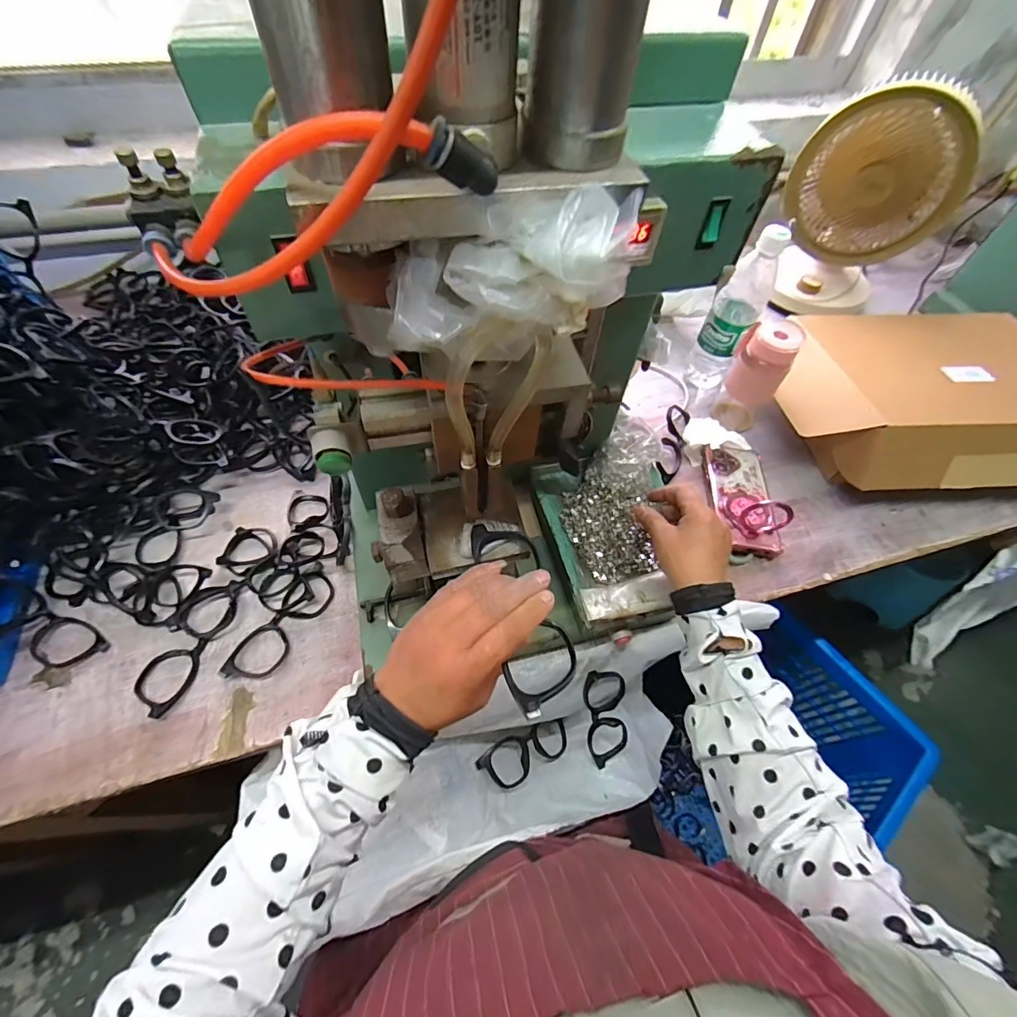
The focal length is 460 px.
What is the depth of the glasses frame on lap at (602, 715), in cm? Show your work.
Edges: (598, 670), (603, 768)
True size: about 11.3 cm
Apparent size = sqrt((603 - 598)^2 + (768 - 670)^2) = 98 px
Depth = focal length * true size / apparent size = 460 * 11.3 / 98 = 53.0 cm
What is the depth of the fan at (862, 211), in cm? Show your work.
Edges: (972, 93), (770, 301)
True size: about 46.8 cm
Apparent size = sqrt((972 - 770)^2 + (301 - 93)^2) = 290 px
Depth = focal length * true size / apparent size = 460 * 46.8 / 290 = 74.2 cm
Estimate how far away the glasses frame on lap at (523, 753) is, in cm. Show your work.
Edges: (487, 776), (564, 721)
True size: about 11.0 cm
Apparent size = sqrt((564 - 487)^2 + (776 - 721)^2) = 95 px
Depth = focal length * true size / apparent size = 460 * 11.0 / 95 = 53.3 cm
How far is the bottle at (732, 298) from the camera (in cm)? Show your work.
Edges: (785, 224), (691, 384)
True size: about 26.6 cm
Apparent size = sqrt((785 - 691)^2 + (384 - 224)^2) = 186 px
Depth = focal length * true size / apparent size = 460 * 26.6 / 186 = 65.8 cm
